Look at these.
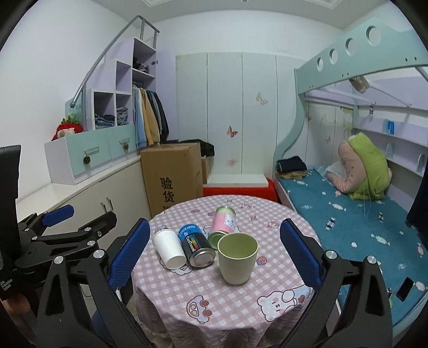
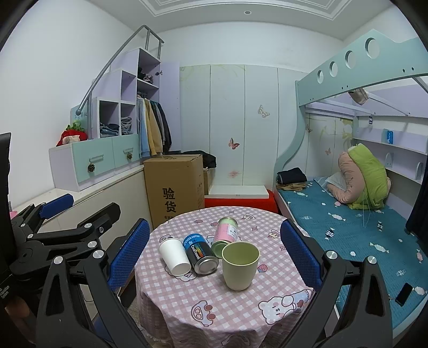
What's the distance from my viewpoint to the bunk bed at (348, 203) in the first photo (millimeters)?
Depth: 1013 millimetres.
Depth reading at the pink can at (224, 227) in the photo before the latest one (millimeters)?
I'd say 409 millimetres.
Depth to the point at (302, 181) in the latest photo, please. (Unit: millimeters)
Around 1588 millimetres.
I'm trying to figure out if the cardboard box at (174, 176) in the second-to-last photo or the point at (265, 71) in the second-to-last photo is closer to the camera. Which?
The cardboard box at (174, 176) in the second-to-last photo is closer.
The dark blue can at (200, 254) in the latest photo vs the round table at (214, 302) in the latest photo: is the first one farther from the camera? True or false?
True.
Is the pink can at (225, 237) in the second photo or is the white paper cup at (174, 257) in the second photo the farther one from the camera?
The pink can is the more distant one.
